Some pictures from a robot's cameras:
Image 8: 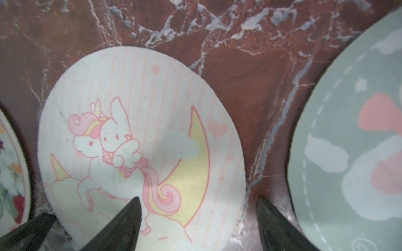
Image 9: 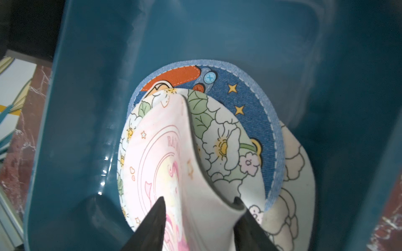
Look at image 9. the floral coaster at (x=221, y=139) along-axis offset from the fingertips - 0.046 metres
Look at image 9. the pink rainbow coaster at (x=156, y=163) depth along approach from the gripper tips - 0.053 metres
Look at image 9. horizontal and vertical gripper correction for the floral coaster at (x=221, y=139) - right 0.021 metres, up 0.019 metres
